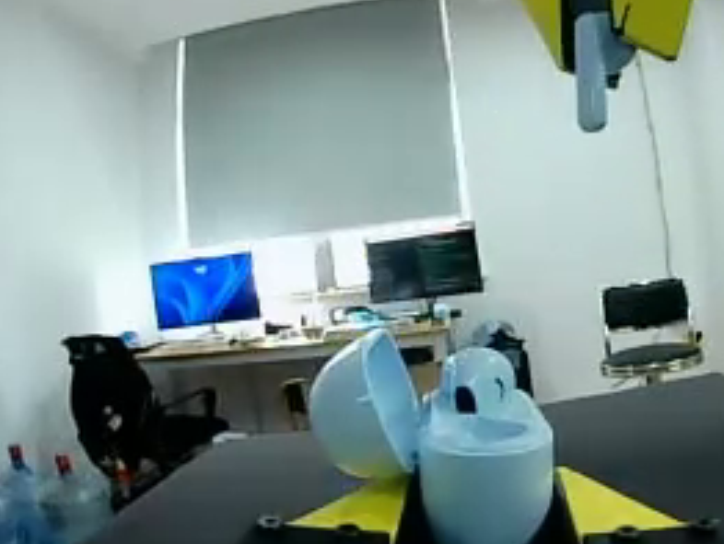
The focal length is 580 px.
Operator: Range to the small light blue earbud at 595,78? Measure in metres. Reply in plain English.
Robot: Looking through the camera, the small light blue earbud at 595,78 is about 0.12m away.
Operator: Looking at this photo, what's the depth of point 429,133? Measure in metres. Reply in plain English.
Robot: In camera coordinates, point 429,133 has a depth of 2.71m.
Operator: Does the camera see point 634,266 at a greater distance than point 42,484? Return a boolean.
Robot: True
Operator: Compare the depth of point 222,106 and point 694,73; which is closer to the camera? Reply in plain English.
Robot: Between point 222,106 and point 694,73, the one more in the foreground is point 694,73.
Operator: What's the distance to point 225,128 from the camera position? Measure in metres. Reply in plain English.
Robot: The z-distance from the camera to point 225,128 is 2.95m.
Operator: Could you estimate how far point 255,305 is from the camera? Measure in metres. Reply in plain English.
Robot: Point 255,305 lies at roughly 2.73m from the camera.
Operator: Estimate the true distance between point 255,305 and the small light blue earbud at 595,78. Measure in metres. Reply in plain English.
Robot: The real-world distance between point 255,305 and the small light blue earbud at 595,78 is approximately 2.68m.
